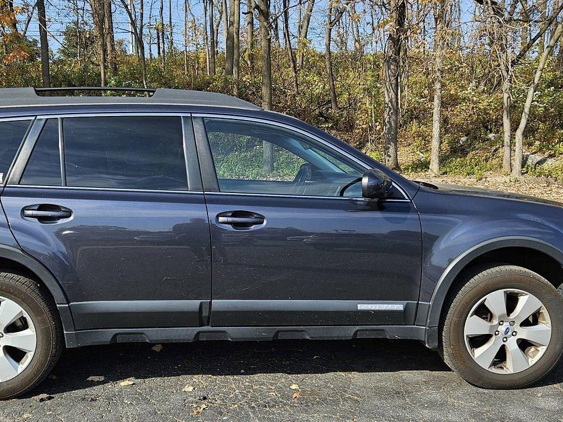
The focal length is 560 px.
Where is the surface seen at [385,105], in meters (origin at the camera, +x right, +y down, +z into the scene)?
(2.95, -3.01, 16.77)

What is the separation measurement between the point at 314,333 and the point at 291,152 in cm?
119

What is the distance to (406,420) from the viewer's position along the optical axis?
3.28 meters

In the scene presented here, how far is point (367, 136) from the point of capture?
20797 mm

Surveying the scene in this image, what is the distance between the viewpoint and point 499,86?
1797 centimetres

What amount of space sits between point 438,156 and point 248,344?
43.8 feet

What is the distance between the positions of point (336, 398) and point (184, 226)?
1.41m

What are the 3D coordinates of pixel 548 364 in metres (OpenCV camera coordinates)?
(1.66, 0.97, 3.73)

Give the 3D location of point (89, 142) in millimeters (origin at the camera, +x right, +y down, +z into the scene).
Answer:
(-1210, -429, 3454)

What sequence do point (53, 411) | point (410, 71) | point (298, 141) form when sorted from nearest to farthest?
point (53, 411) → point (298, 141) → point (410, 71)

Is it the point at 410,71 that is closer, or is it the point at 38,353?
the point at 38,353

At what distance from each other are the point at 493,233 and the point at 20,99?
315cm

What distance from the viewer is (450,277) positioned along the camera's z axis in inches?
143

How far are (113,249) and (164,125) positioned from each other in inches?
33.9

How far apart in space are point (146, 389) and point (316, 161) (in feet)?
6.02

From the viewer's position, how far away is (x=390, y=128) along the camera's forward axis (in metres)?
15.9

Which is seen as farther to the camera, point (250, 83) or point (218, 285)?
point (250, 83)

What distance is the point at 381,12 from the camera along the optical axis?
14665mm

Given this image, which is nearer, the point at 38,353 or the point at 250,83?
the point at 38,353

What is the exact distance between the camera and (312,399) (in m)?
3.49

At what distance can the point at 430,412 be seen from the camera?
11.1 ft

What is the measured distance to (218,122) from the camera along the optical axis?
3.64 metres

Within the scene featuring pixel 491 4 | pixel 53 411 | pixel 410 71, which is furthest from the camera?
pixel 410 71
